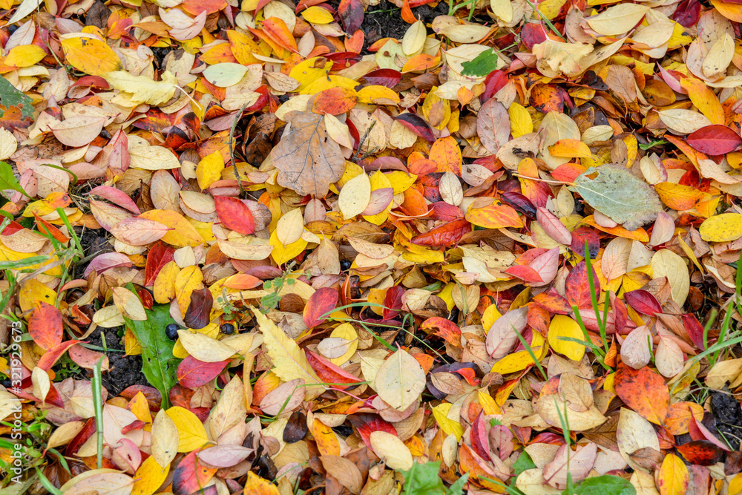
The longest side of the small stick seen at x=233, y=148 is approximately 7.1 cm.
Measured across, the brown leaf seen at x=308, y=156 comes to 5.4 cm.
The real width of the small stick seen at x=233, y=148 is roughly 0.3 cm.
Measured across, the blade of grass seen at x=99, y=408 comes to 0.5 cm.
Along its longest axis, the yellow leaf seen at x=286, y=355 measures 7.8 cm.
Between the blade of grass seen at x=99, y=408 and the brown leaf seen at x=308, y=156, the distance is 23.5 cm.
